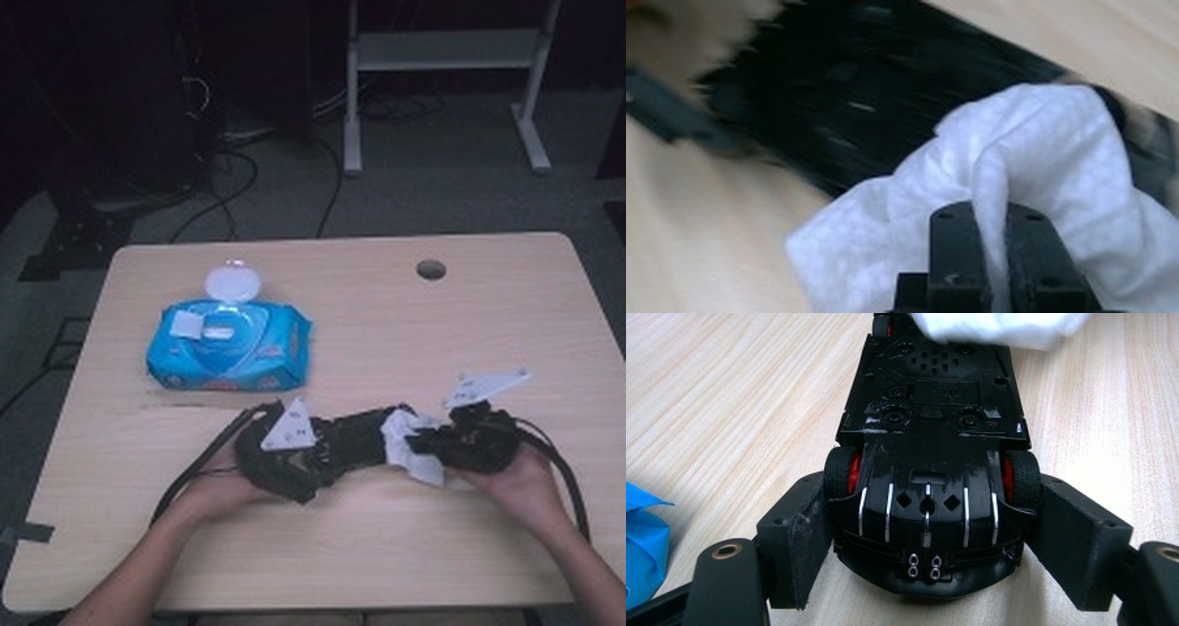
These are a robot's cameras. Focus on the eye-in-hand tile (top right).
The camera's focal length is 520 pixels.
Question: Estimate how far from the lens the wipe at 1050,181 is.
Answer: 9.8 cm

Question: Depth of the spot at 1059,203 from the viewer?
Answer: 9.8 cm

Question: camera to the spot at 1158,304 distance pls
Answer: 8.9 cm

Question: What's the depth of the spot at 631,276 in this frame?
Answer: 16.9 cm

Question: dist the spot at 631,276 to the wipe at 1050,181?
Answer: 14.0 cm

Question: At what distance from the camera does the spot at 878,162 appear?
Answer: 13.3 cm

